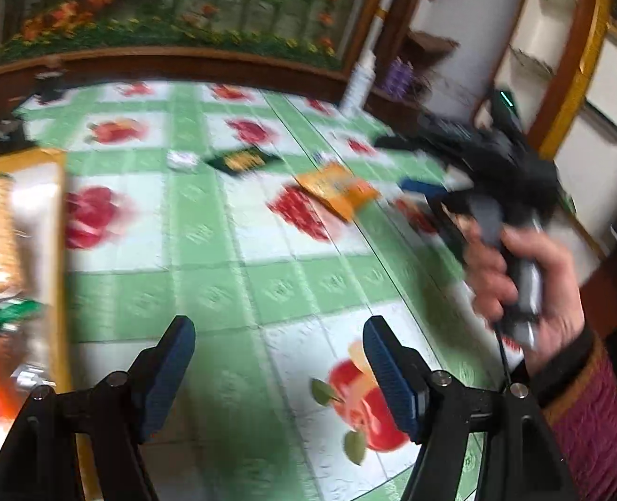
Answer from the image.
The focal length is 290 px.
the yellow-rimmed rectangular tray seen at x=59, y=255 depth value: 12.8 cm
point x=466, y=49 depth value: 121.2 cm
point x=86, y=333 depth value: 14.2 cm
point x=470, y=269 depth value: 20.2 cm
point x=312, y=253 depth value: 26.8 cm
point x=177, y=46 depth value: 90.4 cm
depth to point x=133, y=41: 79.7 cm
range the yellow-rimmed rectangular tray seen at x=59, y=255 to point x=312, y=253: 20.9 cm
